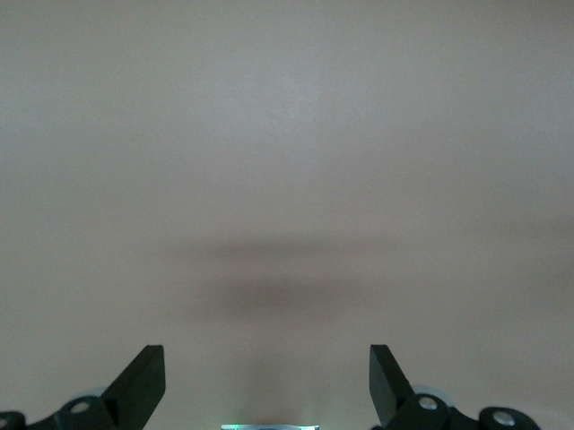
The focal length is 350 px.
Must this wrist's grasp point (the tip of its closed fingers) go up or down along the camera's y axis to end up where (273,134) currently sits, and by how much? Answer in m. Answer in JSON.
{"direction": "up", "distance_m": 0.204}

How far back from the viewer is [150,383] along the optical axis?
137 mm

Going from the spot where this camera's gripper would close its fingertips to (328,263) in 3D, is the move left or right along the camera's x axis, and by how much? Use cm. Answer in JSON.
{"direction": "right", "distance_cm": 8.0}

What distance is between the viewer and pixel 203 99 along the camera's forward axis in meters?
0.574

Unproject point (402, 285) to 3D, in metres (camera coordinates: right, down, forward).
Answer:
(0.204, 0.121, 0.629)

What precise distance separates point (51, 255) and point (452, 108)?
74.5 cm

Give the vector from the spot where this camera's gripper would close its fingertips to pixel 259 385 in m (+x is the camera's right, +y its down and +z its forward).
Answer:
(-0.048, 0.259, 0.502)

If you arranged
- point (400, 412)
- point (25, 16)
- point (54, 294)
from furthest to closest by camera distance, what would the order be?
point (54, 294) → point (25, 16) → point (400, 412)

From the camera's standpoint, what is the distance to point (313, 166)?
23.40 inches

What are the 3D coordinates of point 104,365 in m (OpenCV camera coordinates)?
(-0.355, 0.280, 0.660)

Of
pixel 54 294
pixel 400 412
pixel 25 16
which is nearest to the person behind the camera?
pixel 400 412

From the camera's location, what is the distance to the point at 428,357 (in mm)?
654

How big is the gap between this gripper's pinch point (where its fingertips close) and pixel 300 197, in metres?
0.452

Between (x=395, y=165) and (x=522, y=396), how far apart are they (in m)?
0.520

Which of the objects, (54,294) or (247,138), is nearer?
(247,138)

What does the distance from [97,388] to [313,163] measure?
592 mm

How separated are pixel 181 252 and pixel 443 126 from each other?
1.645ft

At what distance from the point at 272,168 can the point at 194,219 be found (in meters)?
0.163

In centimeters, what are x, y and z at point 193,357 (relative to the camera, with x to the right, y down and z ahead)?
(-18.3, 26.4, 65.6)

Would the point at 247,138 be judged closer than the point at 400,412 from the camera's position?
No

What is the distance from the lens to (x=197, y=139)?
58.6 centimetres

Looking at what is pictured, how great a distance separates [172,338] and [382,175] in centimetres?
48.6

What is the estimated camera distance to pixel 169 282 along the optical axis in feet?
2.069

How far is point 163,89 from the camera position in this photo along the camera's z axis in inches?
22.47

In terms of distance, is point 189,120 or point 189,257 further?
point 189,257

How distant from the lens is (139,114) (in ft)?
1.896

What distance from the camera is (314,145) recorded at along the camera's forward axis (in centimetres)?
58.8
